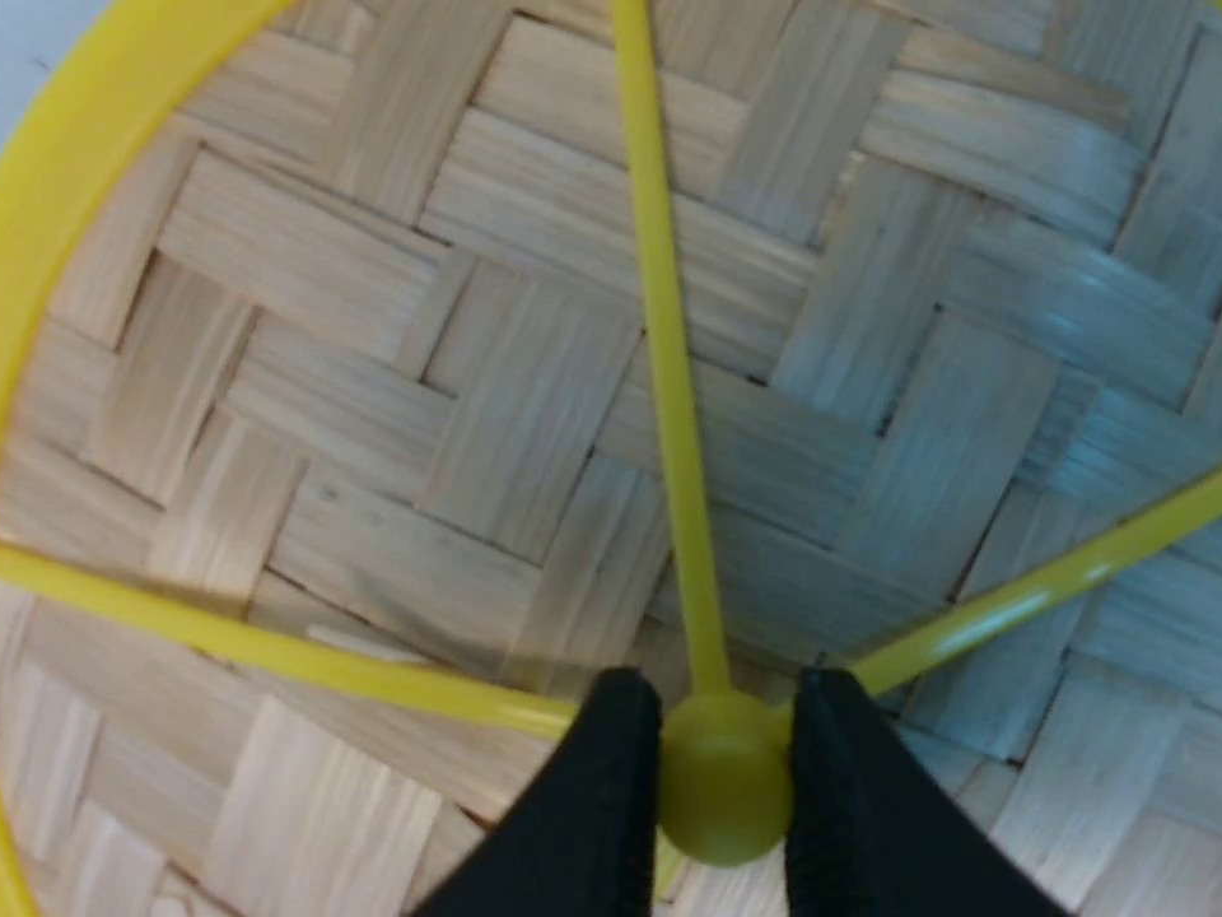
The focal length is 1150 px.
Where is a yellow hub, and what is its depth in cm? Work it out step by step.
Position in the image: (727, 785)
Edge pixels: (724, 692), (724, 865)
Apparent size = 865 - 692 = 173 px
Actual size ≈ 1.6 cm
Distance = focal length × actual size / apparent size = 1150 × 1.6 / 173 = 10.6 cm
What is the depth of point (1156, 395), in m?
0.131
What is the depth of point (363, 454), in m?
0.142
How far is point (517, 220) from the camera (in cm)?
13.9
